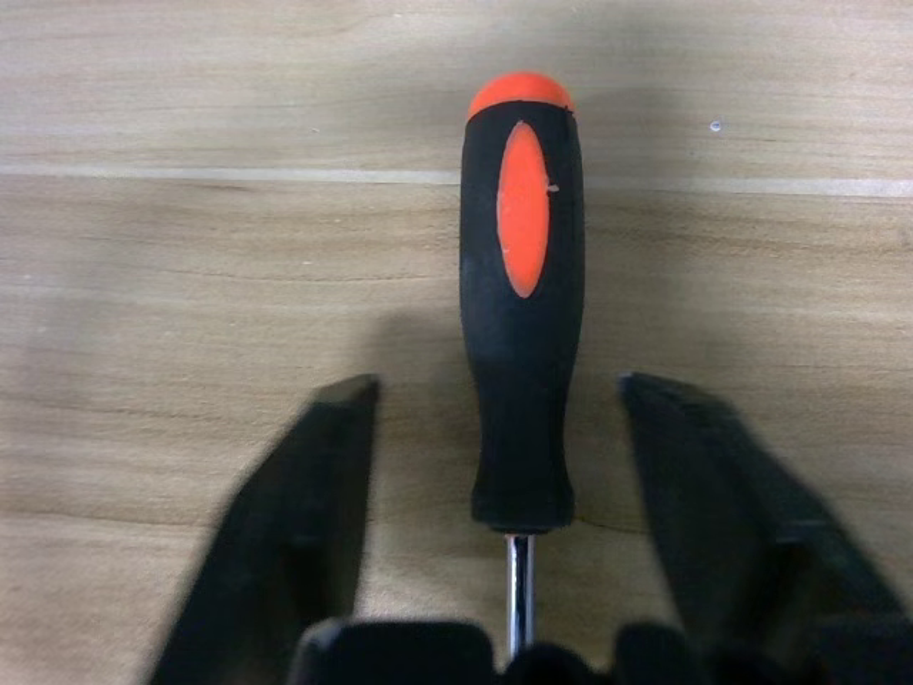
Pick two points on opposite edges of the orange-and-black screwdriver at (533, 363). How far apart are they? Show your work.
Real size ≈ 1.9 cm
Edges: (469, 363), (572, 364)
Size in the image = √((572 − 469)² + (364 − 363)²) = 103 px
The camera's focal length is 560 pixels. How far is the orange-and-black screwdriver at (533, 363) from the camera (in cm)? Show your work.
Distance from the camera = focal length × real size / size in the image = 560 × 1.9 / 103 = 10.3 cm
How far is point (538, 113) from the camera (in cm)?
10.9
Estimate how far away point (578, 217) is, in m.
0.11
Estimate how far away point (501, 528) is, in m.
0.10
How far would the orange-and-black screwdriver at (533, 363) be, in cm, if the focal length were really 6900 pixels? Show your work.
Distance from the camera = focal length × real size / size in the image = 6900 × 1.9 / 103 = 127.3 cm
